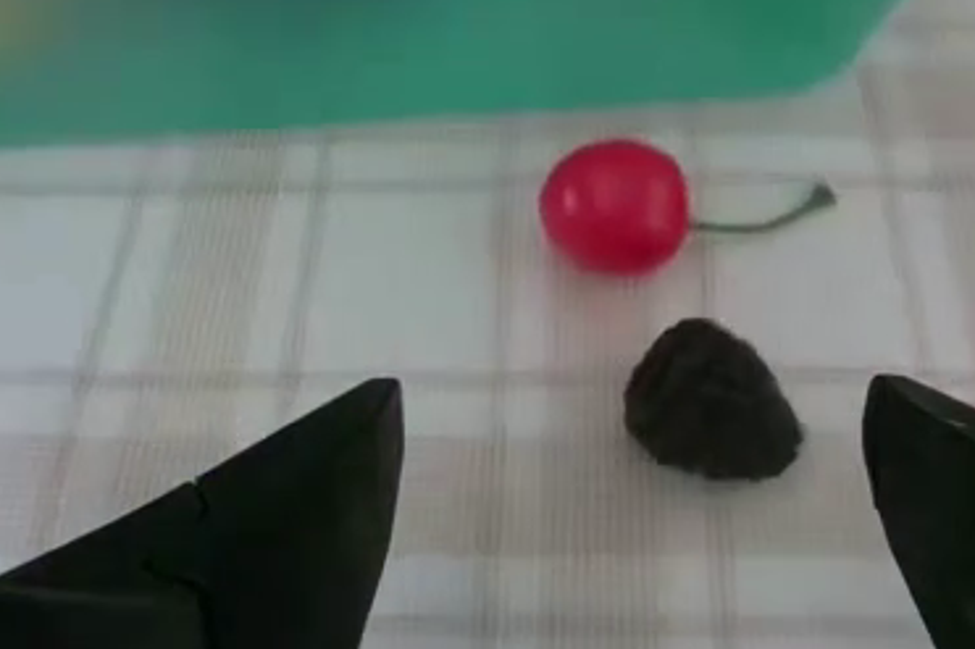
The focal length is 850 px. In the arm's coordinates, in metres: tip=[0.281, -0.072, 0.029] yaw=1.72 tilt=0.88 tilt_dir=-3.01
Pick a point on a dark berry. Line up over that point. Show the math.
Dark berry: at (713, 398)
Where the gripper would land: (600, 491)
Error right in the picture: about 0.018 m
Error up in the picture: about 0.011 m
Picture right, in the arm's axes = (cos(yaw), sin(yaw)) = (cos(1.72), sin(1.72)) = (-0.149, 0.989)
Picture up, in the arm's axes = (-sin(yaw), cos(yaw)) = (-0.989, -0.149)
Move = error right * picture right + error up * picture up = 0.018 * (-0.149, 0.989) + 0.011 * (-0.989, -0.149) = (-0.014, 0.016) m
Target = tip + move = (0.281, -0.072) + (-0.014, 0.016) = (0.267, -0.056) m
Length of the move = sqrt((-0.014)^2 + 0.016^2) = 0.021 m
Lined up before moving (within 0.02 m)? 0.021 >= 0.02, so no
